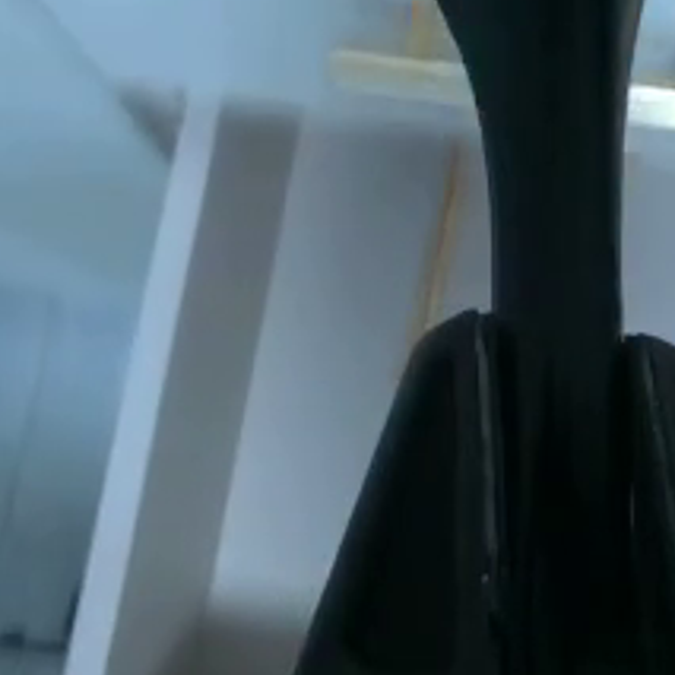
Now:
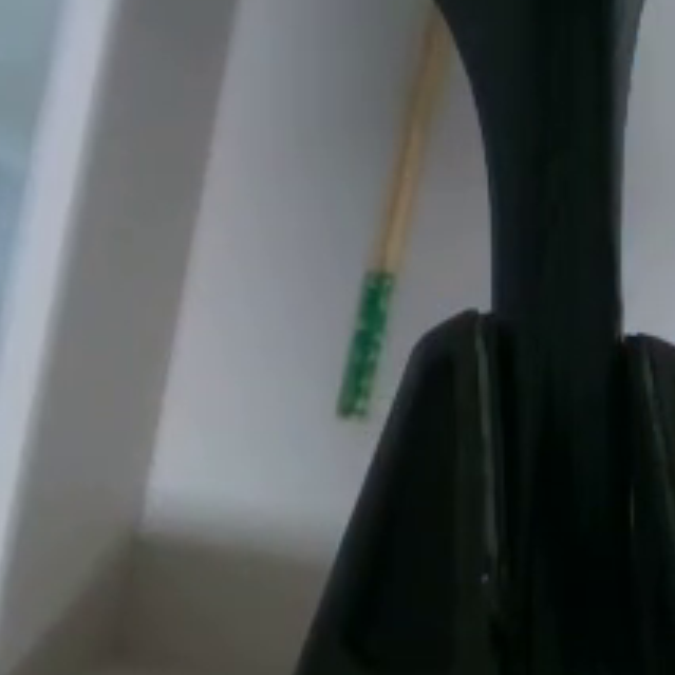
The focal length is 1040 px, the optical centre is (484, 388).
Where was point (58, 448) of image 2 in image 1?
[154, 542]
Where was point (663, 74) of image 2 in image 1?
[643, 227]
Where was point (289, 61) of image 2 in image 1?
[334, 220]
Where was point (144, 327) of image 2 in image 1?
[216, 442]
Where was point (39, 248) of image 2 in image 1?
[146, 384]
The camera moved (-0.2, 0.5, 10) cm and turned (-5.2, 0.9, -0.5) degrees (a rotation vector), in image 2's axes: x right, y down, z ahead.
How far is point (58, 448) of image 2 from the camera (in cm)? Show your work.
Same point in image 1: (154, 542)
Lens distortion: small
With the camera's turn undone = (154, 542) rotated by (5.2, -0.9, 0.5) degrees = (138, 444)
Disparity in x = 138 - 58 = 80 px
Pixels from centre = 138 - 484 = -346 px
Depth = (focal length · move right - pixels from centre · move ahead) / disparity = (1040 · (-0.2) - (-346) · 10) / 80 = (-208 - (-3460)) / 80 = 3252 / 80 = 40.6 cm
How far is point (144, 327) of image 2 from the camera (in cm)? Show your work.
Same point in image 1: (216, 442)
Lens distortion: small
With the camera's turn undone = (216, 442) rotated by (5.2, -0.9, 0.5) degrees = (199, 345)
Disparity in x = 199 - 144 = 55 px
Pixels from centre = 199 - 484 = -285 px
Depth = (focal length · move right - pixels from centre · move ahead) / disparity = (1040 · (-0.2) - (-285) · 10) / 55 = (-208 - (-2850)) / 55 = 2642 / 55 = 48.0 cm
